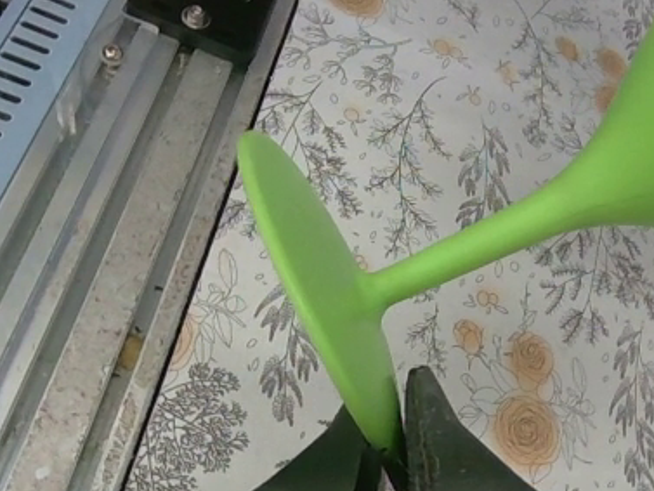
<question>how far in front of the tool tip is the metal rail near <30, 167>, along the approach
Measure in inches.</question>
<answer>Around 6.4 inches forward.</answer>
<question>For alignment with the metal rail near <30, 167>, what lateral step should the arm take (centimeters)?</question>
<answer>Should be 17.1 centimeters left.</answer>
